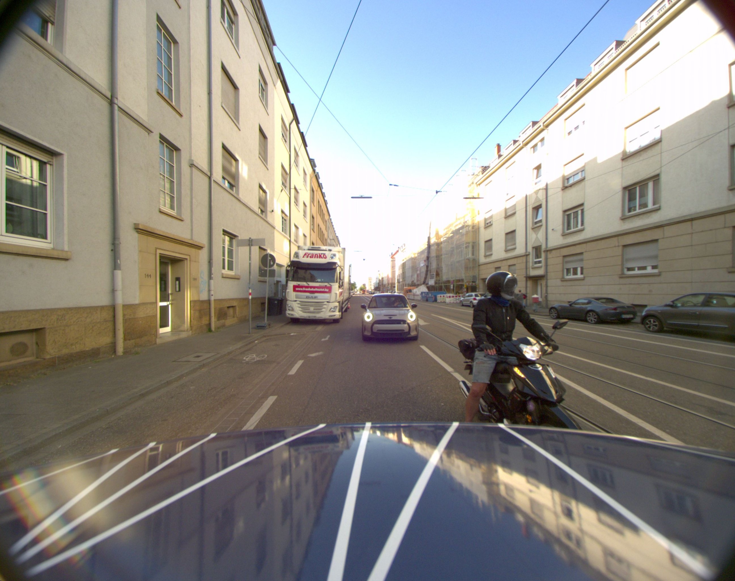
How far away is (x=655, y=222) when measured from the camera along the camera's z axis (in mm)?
12786

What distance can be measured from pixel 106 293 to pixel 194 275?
298cm

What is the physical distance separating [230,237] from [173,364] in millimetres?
6761

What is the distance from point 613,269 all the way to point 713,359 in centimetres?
1084

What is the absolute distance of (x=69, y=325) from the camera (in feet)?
15.4

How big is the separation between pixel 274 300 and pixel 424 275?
38842 millimetres

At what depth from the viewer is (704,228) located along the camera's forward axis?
10.9m

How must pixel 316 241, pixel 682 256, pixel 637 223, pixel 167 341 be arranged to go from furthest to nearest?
pixel 316 241
pixel 637 223
pixel 682 256
pixel 167 341

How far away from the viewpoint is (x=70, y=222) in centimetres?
474

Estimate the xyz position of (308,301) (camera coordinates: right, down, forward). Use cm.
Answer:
(-265, 37, 1143)

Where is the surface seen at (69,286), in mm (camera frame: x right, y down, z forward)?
(-5484, -124, 4720)

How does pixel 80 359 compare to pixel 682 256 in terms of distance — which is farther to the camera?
pixel 682 256

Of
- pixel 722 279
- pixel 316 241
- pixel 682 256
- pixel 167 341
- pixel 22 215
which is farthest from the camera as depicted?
pixel 316 241

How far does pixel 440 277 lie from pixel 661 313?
1216 inches

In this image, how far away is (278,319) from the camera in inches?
558

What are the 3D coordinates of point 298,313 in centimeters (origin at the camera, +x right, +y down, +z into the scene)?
(-312, 90, 1144)

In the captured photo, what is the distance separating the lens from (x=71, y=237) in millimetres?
4750

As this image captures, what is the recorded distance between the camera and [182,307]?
7.83 meters

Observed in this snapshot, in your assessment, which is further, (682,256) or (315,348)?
(682,256)

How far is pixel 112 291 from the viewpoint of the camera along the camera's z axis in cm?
543

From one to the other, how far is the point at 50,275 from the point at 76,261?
1.62 feet

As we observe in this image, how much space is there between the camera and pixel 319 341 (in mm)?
8547

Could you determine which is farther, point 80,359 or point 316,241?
point 316,241
